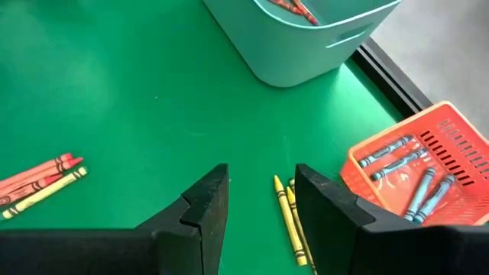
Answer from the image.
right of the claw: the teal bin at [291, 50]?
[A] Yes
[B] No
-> A
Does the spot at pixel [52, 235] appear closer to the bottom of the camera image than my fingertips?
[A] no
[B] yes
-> B
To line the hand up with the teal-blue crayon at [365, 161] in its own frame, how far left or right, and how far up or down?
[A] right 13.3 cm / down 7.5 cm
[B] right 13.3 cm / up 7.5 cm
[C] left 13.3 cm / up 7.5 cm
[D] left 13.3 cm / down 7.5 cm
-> A
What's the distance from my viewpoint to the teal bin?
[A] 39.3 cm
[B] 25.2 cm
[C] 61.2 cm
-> B
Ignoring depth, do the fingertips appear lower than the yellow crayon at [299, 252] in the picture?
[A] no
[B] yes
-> A
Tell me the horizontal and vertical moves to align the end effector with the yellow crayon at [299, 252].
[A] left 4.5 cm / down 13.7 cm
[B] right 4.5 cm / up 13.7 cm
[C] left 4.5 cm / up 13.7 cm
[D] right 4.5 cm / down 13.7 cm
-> D
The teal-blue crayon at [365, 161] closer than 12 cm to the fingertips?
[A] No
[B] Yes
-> A
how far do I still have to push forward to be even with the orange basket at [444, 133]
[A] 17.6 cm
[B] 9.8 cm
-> A
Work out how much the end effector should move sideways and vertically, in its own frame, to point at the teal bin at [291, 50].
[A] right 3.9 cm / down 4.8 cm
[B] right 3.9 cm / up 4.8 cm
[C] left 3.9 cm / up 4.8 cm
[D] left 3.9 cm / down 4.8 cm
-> B
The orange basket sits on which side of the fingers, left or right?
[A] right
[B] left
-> A
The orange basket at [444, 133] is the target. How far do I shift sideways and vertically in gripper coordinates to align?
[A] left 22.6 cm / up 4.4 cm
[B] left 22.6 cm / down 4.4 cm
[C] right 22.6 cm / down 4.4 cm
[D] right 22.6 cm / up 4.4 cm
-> C
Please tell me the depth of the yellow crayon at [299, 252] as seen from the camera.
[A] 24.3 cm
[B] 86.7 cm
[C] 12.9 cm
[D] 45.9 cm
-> A
